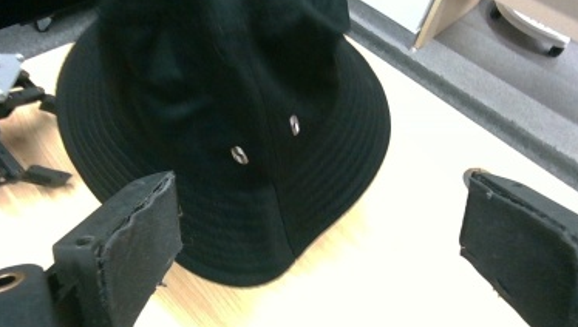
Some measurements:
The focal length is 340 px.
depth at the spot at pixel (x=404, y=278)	349 mm
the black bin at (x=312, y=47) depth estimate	not visible
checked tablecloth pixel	no checked tablecloth in this image
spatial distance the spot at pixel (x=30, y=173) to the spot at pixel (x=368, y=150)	331 mm
